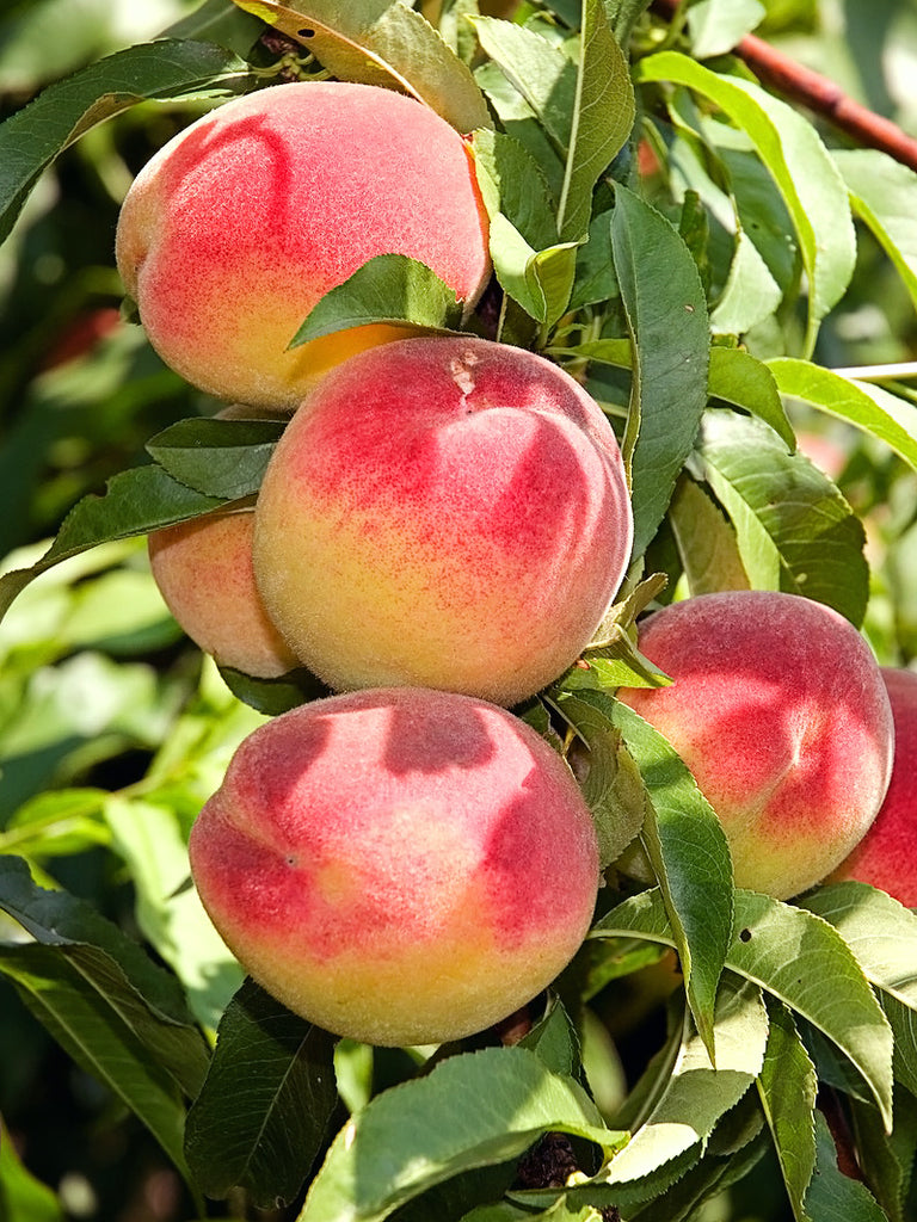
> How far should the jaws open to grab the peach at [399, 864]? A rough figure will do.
7 cm.
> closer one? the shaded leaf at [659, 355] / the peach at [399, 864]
The peach.
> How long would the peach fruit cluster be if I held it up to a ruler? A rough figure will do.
18 cm.
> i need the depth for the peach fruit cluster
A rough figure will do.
44 cm.
